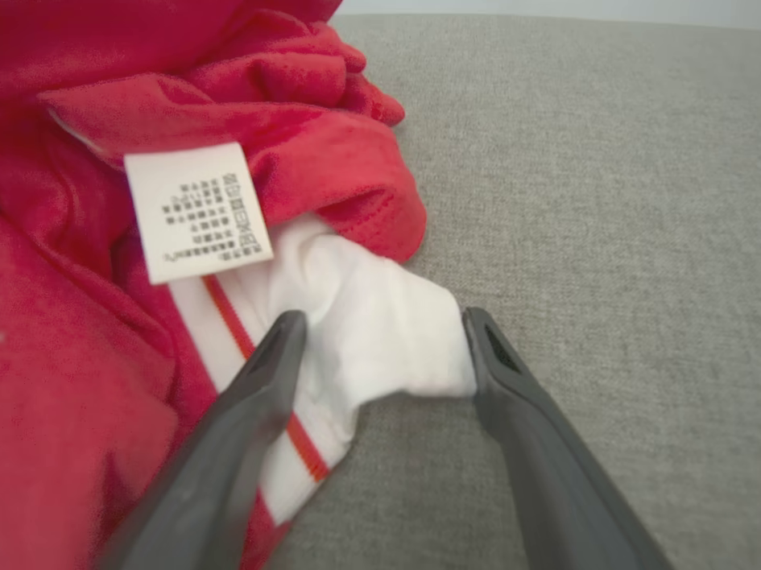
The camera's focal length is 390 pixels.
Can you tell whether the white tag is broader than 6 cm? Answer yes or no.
No

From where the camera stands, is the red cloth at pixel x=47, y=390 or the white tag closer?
The red cloth

